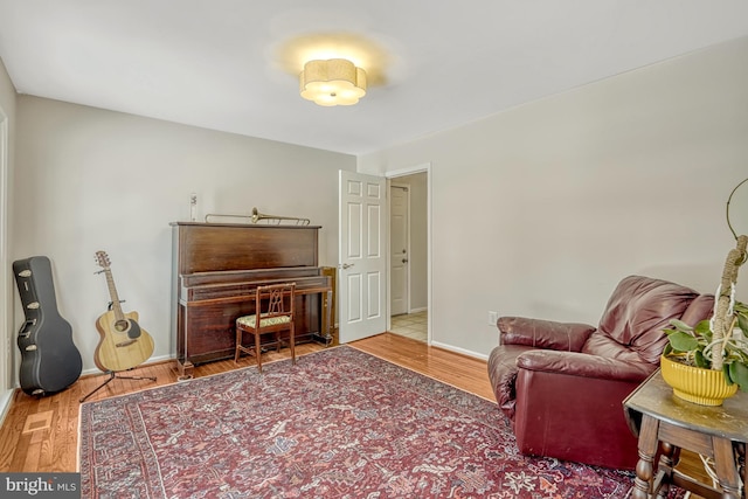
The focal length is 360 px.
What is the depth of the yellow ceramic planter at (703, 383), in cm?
129.4
